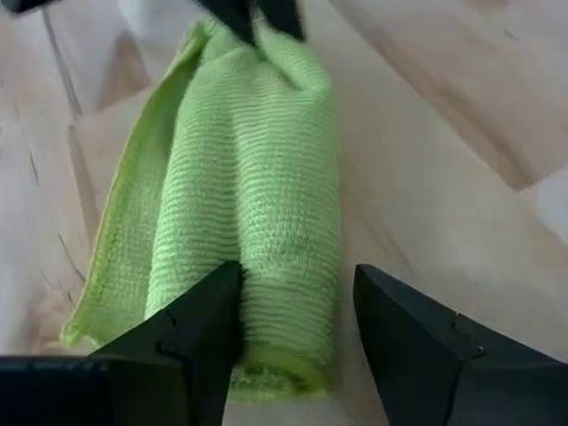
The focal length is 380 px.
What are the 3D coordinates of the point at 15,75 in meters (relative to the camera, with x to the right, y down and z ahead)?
(-0.142, -0.073, 0.197)

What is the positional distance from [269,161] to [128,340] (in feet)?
0.223

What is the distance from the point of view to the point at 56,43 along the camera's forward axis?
203mm

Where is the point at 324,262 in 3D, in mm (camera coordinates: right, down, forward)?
(11, 14, 107)

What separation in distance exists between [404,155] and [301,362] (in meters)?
0.078

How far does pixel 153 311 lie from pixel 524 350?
8.5 cm

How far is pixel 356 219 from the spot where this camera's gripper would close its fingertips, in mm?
30

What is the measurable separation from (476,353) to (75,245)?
13.4 centimetres

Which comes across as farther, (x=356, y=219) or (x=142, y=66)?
(x=142, y=66)

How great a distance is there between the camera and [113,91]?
17.6cm

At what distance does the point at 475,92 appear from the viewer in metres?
0.141

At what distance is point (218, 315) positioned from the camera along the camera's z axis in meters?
0.076

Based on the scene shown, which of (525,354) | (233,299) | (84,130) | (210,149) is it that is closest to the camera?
(525,354)

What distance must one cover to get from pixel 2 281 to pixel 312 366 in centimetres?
12.0

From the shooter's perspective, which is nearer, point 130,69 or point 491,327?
point 491,327

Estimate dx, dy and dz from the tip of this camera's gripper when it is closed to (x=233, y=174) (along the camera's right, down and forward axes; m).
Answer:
(-0.021, -0.032, 0.009)

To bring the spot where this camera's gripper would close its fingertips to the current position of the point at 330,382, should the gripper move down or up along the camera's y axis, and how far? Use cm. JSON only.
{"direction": "down", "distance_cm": 2.5}

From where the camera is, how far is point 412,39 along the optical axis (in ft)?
0.520

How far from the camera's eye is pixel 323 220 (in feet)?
0.365

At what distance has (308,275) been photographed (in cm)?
10.3

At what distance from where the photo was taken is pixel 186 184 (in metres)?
0.115

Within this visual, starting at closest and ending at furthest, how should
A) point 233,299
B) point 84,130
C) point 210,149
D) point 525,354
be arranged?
point 525,354
point 233,299
point 210,149
point 84,130

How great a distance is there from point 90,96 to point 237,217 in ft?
0.380

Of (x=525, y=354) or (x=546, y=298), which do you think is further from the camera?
(x=546, y=298)

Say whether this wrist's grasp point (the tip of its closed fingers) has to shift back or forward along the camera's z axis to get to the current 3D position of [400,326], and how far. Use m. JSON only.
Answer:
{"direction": "back", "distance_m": 0.032}

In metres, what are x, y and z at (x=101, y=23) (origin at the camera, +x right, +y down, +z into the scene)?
(-0.100, -0.104, 0.205)

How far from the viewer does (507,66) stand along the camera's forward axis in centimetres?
14.4
